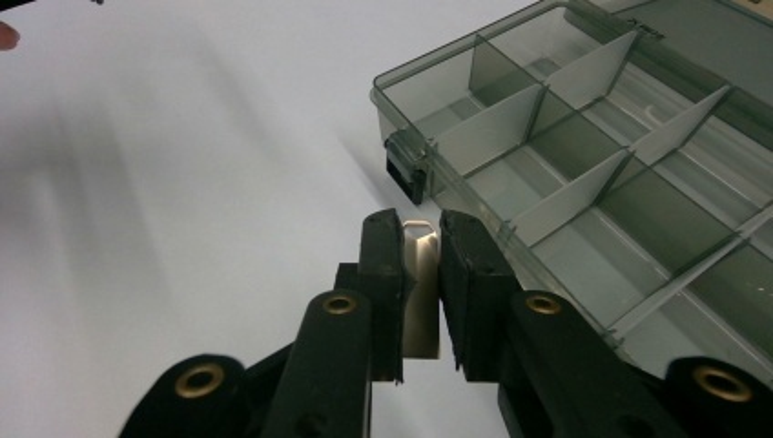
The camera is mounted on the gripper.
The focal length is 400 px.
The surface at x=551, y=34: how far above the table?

1.8 centimetres

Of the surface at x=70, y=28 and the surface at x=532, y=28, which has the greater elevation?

The surface at x=532, y=28

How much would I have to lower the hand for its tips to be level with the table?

6.9 centimetres

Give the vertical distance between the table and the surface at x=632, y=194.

2.3 centimetres

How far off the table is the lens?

16.9 centimetres

